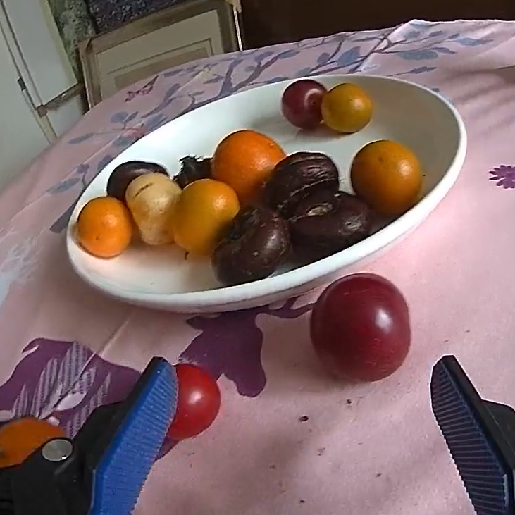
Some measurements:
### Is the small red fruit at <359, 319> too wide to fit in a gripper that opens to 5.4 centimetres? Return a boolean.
False

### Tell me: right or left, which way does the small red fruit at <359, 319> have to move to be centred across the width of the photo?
Left

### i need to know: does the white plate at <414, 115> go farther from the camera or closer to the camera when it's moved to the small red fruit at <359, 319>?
Closer

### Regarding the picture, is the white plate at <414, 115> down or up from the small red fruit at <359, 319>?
Up

